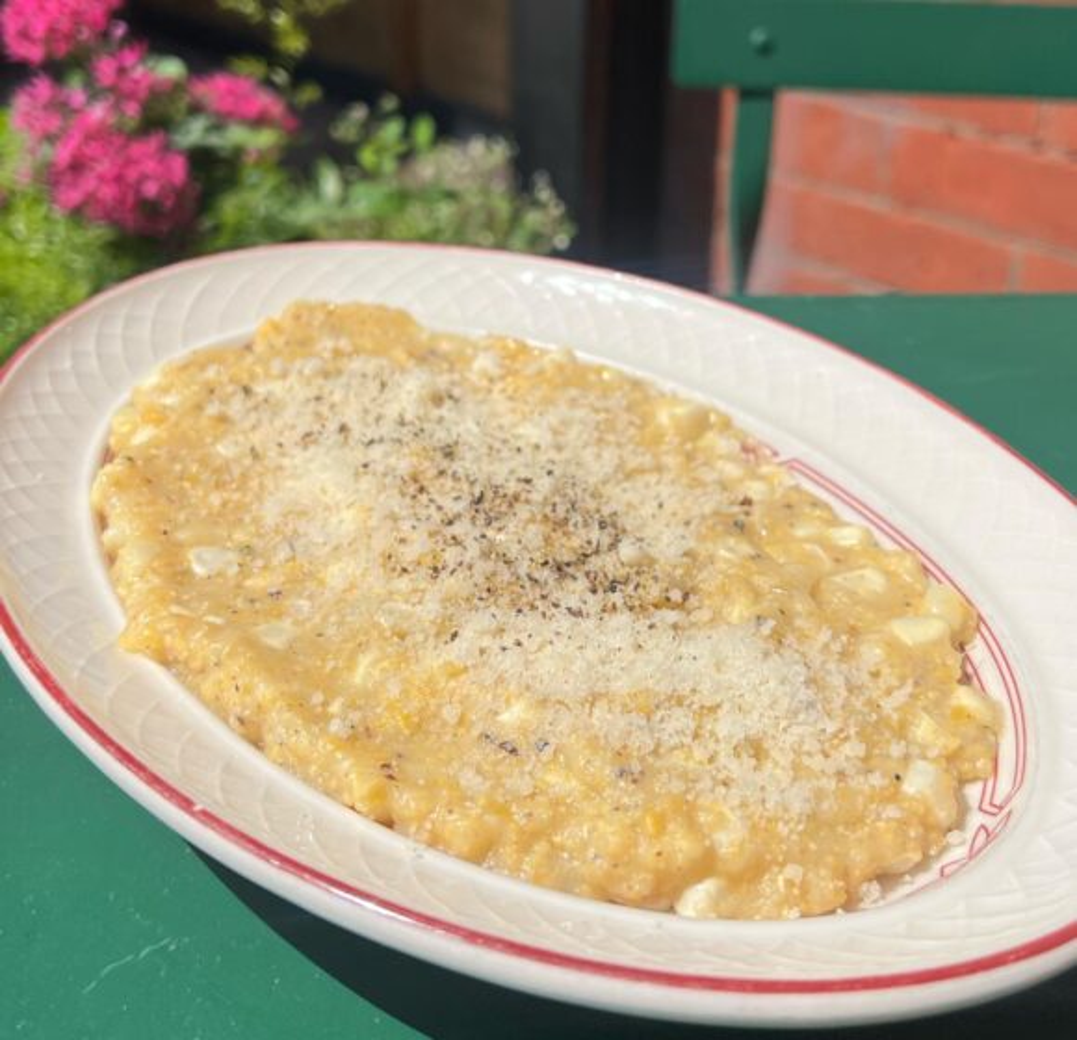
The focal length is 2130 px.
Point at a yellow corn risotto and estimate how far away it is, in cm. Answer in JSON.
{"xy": [539, 615], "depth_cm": 42.0}
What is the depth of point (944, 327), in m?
0.55
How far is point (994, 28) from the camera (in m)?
0.60
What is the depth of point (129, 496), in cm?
43.4
